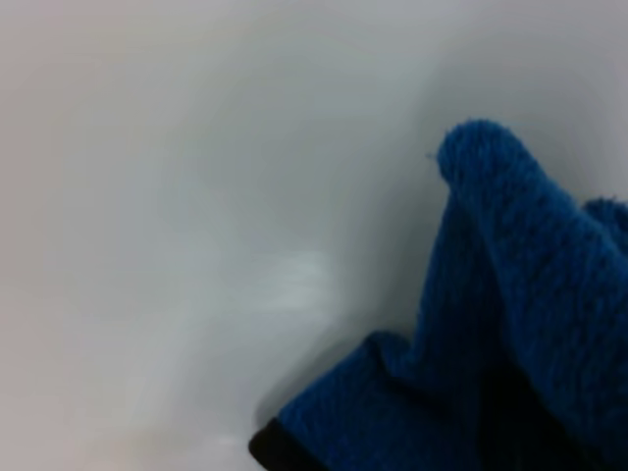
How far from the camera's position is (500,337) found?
120mm

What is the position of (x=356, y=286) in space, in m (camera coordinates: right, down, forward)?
(0.011, 0.011, 0.140)

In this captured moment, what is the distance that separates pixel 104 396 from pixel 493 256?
0.091 m

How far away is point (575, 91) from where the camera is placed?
0.141 m

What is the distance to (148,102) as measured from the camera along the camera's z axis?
0.457 feet

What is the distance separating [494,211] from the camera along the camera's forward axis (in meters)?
0.116

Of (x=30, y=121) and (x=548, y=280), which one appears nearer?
(x=548, y=280)

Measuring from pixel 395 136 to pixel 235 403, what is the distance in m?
0.072

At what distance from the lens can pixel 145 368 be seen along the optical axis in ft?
0.450

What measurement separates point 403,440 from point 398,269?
38 millimetres

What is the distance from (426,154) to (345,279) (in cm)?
3.5

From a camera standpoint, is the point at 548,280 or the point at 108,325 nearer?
the point at 548,280

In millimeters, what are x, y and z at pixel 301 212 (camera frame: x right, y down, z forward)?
(-2, -7, 139)

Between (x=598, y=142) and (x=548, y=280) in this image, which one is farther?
(x=598, y=142)

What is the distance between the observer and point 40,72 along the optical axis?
0.139m

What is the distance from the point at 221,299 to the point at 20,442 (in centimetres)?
5.5

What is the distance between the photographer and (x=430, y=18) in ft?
0.464

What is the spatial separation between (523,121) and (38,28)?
0.377 ft

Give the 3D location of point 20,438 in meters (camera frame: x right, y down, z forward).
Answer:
(-0.065, 0.045, 0.136)

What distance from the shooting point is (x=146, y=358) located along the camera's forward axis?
13.7cm

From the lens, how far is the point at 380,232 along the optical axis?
0.140 metres
